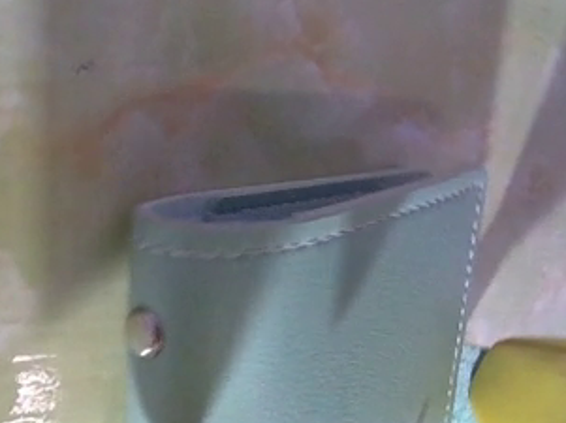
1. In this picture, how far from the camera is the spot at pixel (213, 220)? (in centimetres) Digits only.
9.6
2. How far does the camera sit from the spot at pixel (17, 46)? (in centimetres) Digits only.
8.5
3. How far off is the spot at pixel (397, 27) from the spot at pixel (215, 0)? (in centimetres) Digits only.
4.5
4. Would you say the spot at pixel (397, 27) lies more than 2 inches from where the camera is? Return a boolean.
True
